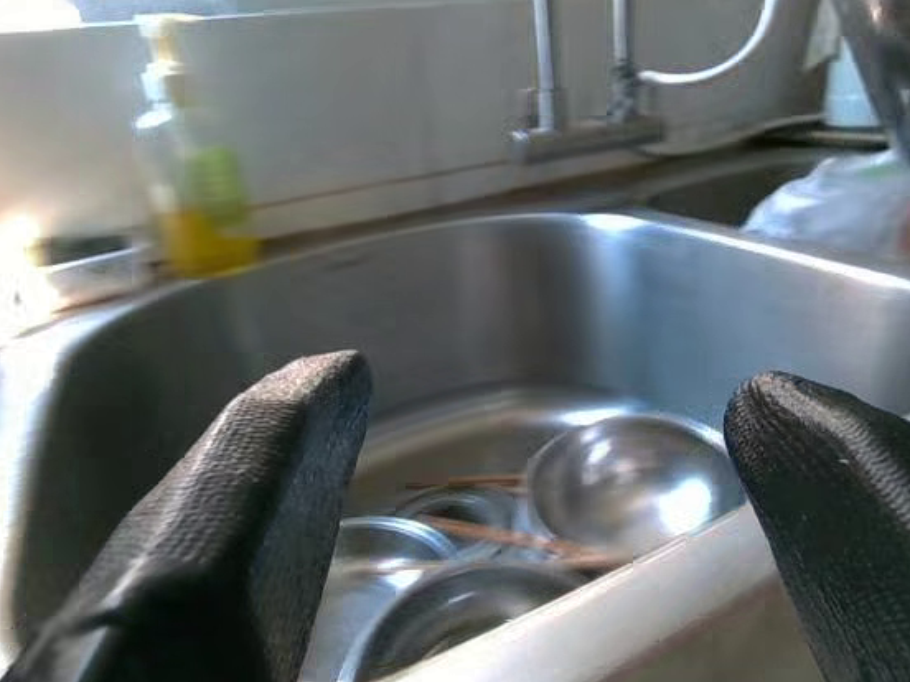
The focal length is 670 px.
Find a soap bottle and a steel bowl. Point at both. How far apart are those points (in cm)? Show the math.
Soap bottle: pixel (198, 198), depth ≈ 50.1 cm
Steel bowl: pixel (620, 483), depth ≈ 48.1 cm
Difference in the image plane ≈ 37.5 cm
Depth difference = 50.1 - 48.1 = 2.0 cm
Total distance = sqrt(difference in the image plane^2 + depth difference^2) = sqrt(37.5^2 + 2.0^2) = 37.6 cm
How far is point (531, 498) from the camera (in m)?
0.448
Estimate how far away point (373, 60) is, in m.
0.600
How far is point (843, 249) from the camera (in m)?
0.435
